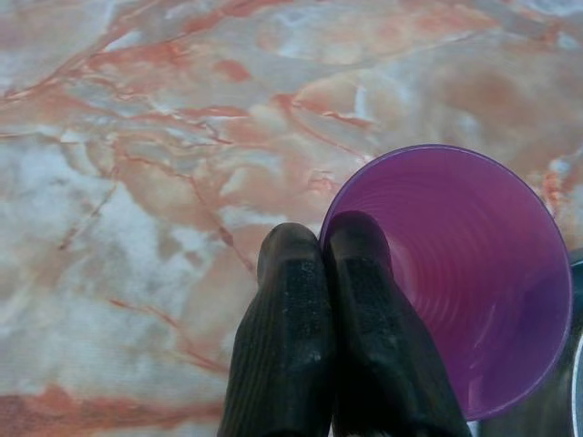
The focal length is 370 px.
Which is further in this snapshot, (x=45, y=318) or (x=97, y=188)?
(x=97, y=188)

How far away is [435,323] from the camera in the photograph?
147mm

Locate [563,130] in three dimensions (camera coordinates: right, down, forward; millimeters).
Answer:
(190, -61, 253)

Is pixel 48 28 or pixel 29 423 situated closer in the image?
pixel 29 423

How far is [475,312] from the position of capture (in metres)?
0.131

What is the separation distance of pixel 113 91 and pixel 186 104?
0.169ft

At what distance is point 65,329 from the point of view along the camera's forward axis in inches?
6.81

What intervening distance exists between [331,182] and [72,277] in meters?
0.148

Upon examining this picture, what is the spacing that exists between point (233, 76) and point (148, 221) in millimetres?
124

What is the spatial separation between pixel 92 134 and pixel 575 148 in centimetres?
31.7

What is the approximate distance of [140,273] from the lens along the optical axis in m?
0.188

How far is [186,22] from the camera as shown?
290mm

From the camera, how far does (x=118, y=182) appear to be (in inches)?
8.41

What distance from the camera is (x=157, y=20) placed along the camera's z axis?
28.9 centimetres

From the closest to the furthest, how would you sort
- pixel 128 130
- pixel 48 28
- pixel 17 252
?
pixel 17 252, pixel 128 130, pixel 48 28

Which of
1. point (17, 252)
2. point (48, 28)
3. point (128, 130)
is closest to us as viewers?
point (17, 252)

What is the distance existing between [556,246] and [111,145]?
22.9 cm

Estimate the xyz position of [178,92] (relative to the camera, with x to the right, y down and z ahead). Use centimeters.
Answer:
(-7.7, -8.6, 25.2)

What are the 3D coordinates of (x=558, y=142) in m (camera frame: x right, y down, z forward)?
(0.183, -0.051, 0.247)

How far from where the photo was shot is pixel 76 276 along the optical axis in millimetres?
185

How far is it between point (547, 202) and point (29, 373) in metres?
0.290

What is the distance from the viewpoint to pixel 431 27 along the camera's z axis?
11.98 inches
